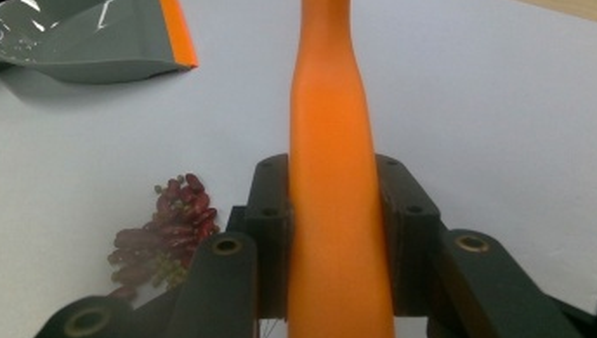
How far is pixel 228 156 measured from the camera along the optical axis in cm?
22.7

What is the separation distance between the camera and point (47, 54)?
324mm

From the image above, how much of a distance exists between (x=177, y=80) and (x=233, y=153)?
3.71 inches

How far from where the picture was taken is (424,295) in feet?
0.257

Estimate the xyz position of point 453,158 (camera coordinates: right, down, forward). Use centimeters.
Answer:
(8.5, -0.6, 20.8)

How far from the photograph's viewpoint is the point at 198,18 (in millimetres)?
339

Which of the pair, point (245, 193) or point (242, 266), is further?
point (245, 193)

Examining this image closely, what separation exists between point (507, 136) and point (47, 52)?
0.368m

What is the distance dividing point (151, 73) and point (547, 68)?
27.8 centimetres

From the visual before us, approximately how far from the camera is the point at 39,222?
0.210 meters

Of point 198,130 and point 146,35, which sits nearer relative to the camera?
point 198,130

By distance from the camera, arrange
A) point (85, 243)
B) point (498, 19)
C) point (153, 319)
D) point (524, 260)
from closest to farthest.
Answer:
1. point (153, 319)
2. point (524, 260)
3. point (85, 243)
4. point (498, 19)

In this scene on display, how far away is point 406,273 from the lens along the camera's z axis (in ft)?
0.254

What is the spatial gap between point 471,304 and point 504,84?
0.225 m

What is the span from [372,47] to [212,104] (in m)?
0.125

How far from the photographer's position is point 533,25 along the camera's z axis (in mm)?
278

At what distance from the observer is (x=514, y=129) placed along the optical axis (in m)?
0.217

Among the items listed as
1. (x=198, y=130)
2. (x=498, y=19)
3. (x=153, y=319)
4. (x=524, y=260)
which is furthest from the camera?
(x=498, y=19)

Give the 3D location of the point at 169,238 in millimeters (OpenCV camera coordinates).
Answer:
(-67, 36, 193)

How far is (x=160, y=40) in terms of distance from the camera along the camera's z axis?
312 mm

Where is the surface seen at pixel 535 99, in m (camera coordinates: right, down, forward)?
(0.144, -0.042, 0.230)

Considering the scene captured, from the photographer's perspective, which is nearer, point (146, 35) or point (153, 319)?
point (153, 319)

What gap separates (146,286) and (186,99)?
137mm
